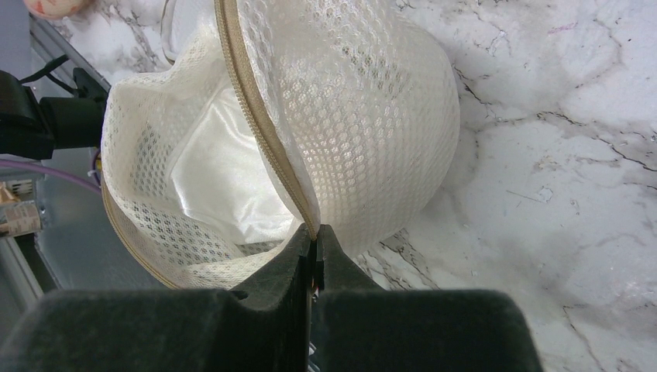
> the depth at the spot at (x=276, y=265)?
95 mm.
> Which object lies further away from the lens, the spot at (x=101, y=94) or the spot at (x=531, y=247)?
The spot at (x=101, y=94).
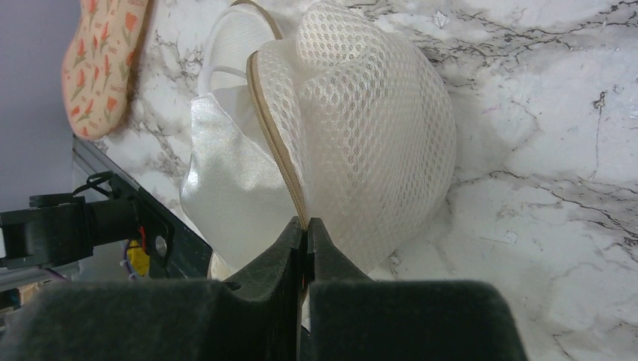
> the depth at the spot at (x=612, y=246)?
165 mm.
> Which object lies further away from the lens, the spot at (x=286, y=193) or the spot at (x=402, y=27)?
The spot at (x=402, y=27).
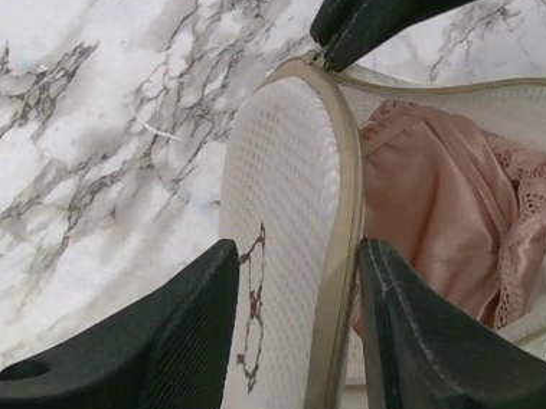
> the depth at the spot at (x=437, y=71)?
392 mm.
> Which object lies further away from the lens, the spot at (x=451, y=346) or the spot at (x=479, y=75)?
The spot at (x=479, y=75).
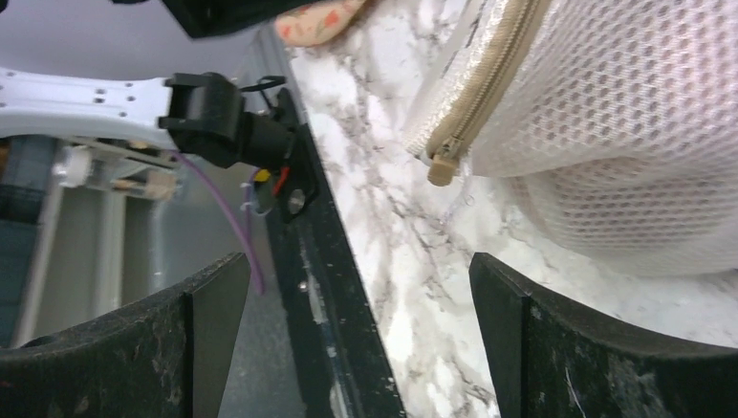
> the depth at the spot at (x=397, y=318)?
343 mm.
